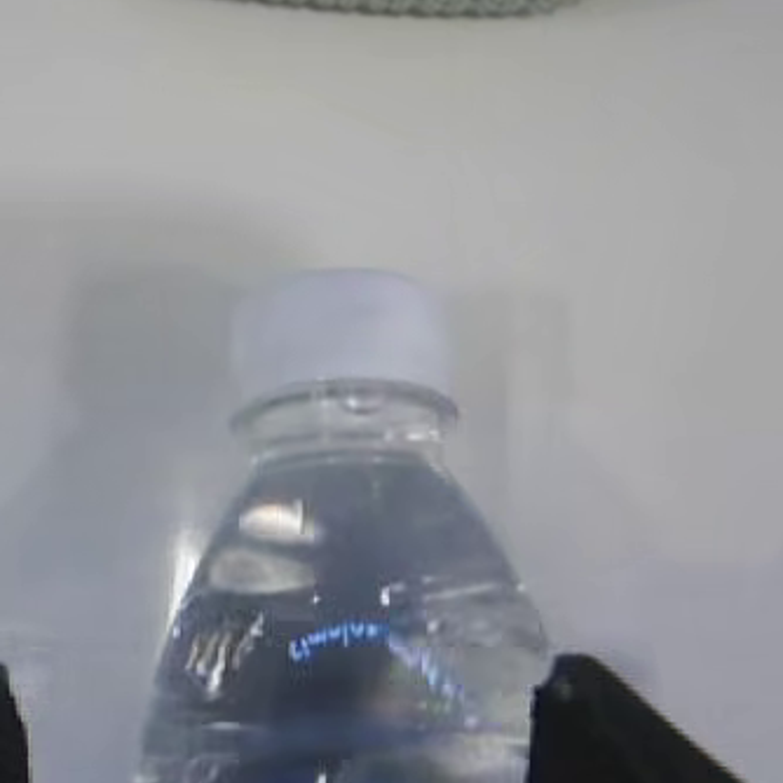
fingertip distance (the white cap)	9cm
